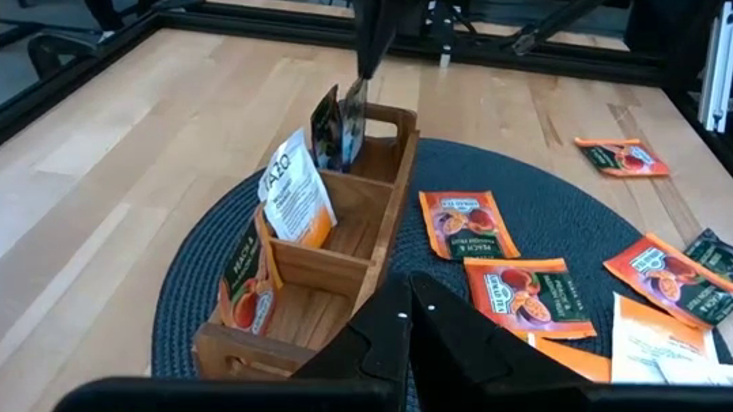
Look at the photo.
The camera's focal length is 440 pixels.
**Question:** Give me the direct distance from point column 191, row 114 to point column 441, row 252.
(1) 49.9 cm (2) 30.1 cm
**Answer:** (2) 30.1 cm

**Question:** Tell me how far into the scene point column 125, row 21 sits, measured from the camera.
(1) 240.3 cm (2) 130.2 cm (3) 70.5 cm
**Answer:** (1) 240.3 cm

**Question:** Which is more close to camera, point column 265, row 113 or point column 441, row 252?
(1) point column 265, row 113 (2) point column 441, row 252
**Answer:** (2) point column 441, row 252

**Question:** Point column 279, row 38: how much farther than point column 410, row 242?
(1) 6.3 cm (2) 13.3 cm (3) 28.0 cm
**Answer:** (3) 28.0 cm

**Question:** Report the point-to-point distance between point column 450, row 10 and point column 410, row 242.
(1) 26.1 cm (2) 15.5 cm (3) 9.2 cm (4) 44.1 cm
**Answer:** (4) 44.1 cm

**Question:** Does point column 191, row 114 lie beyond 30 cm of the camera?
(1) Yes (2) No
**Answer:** (1) Yes

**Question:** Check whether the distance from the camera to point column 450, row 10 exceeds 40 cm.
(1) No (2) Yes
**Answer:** (2) Yes

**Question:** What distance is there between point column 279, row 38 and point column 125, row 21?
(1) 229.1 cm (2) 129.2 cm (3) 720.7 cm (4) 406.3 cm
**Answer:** (1) 229.1 cm

